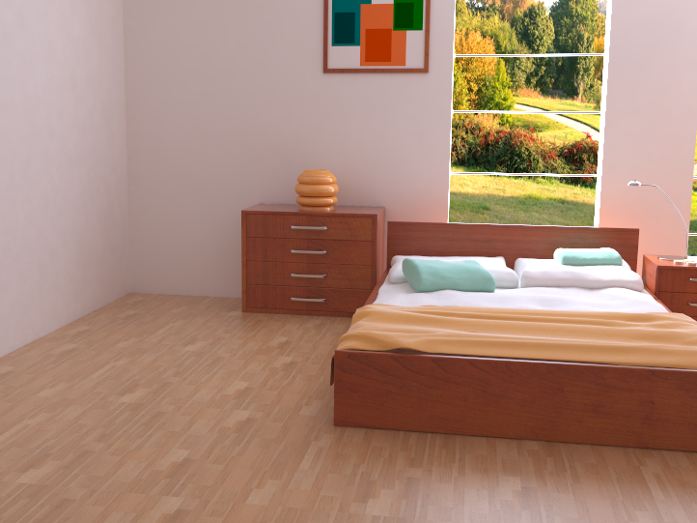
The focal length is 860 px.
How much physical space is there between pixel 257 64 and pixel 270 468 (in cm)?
314

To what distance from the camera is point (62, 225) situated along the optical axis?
4.69m

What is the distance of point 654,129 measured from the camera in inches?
199

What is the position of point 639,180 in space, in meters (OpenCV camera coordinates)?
(1.71, -0.48, 5.11)

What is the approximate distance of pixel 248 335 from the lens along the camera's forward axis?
4.61 metres

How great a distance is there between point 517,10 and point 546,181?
55.9 inches

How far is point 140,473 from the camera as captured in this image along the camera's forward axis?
2803 millimetres

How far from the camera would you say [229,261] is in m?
5.55

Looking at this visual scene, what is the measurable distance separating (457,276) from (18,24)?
2505 mm

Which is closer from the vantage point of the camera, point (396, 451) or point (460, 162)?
point (396, 451)

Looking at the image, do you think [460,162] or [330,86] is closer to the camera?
[330,86]

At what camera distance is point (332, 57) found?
5247 millimetres

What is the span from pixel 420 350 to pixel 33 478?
4.66 feet

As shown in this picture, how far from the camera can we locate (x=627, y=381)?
3.09 metres

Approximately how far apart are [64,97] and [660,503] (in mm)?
3603

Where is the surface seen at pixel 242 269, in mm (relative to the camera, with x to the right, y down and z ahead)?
(-636, 46, 5120)

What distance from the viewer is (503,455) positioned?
3.02m

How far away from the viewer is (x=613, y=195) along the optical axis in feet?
16.9

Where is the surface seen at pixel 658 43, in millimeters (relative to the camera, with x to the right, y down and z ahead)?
(1778, -1247, 4981)

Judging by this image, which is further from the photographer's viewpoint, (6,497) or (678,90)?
(678,90)

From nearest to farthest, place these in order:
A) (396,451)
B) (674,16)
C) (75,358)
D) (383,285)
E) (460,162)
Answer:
(396,451) < (75,358) < (383,285) < (674,16) < (460,162)

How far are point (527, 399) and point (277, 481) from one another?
0.99 meters

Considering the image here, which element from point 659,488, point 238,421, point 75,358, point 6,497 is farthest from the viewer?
point 75,358
